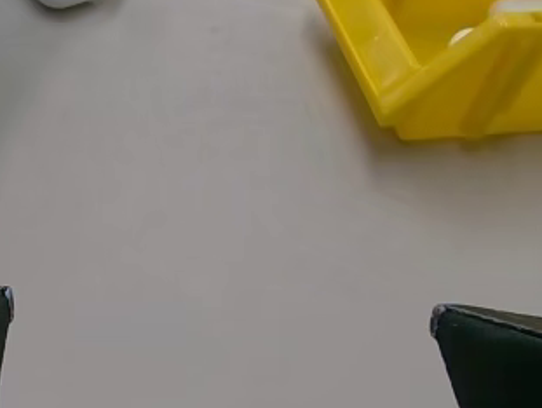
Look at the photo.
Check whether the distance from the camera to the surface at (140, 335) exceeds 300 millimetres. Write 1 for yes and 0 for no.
0
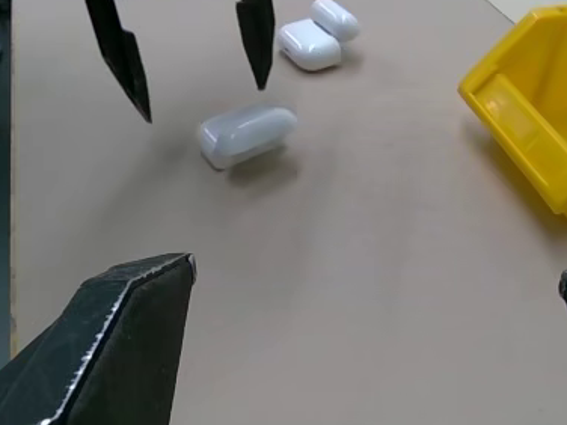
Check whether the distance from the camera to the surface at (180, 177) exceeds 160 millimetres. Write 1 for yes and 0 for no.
1
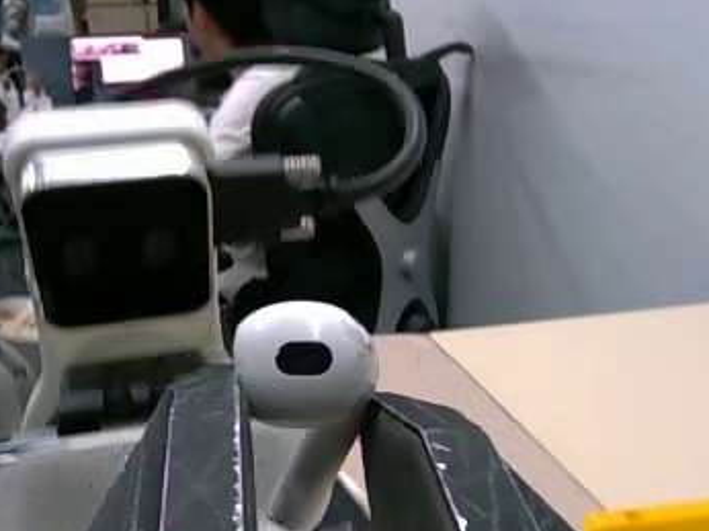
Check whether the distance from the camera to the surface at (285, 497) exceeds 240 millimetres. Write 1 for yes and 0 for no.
0
